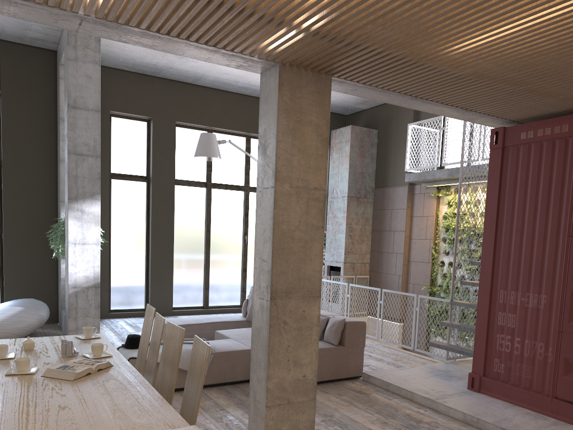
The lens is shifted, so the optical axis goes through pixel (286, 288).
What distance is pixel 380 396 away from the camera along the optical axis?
593 cm

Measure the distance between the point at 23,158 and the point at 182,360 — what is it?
5898 millimetres

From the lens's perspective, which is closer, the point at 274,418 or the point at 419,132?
the point at 274,418

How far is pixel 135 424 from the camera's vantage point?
2485mm

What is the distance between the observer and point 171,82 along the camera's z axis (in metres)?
10.5

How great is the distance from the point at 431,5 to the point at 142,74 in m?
8.70

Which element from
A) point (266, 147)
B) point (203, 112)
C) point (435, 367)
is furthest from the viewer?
point (203, 112)

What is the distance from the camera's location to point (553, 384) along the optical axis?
494 cm

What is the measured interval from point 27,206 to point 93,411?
7833 millimetres

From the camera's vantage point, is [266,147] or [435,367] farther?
[435,367]

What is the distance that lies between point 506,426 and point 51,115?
911 cm

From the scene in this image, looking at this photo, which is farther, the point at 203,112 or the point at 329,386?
the point at 203,112

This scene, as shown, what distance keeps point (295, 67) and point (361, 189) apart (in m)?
7.93

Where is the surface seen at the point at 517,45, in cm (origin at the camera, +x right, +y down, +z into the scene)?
(162, -171, 344)

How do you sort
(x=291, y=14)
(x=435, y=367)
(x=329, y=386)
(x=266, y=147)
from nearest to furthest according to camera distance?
(x=291, y=14) < (x=266, y=147) < (x=329, y=386) < (x=435, y=367)

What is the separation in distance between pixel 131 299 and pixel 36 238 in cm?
234

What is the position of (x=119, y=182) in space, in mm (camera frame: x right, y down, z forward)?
(-3538, -2260, 10395)

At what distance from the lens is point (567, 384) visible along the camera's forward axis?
4.95m

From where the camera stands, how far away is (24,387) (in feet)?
9.80

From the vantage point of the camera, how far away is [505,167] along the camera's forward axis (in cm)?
556

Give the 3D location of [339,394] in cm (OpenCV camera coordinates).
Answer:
(65, 127, 592)

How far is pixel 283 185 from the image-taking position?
13.6ft

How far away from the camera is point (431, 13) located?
119 inches
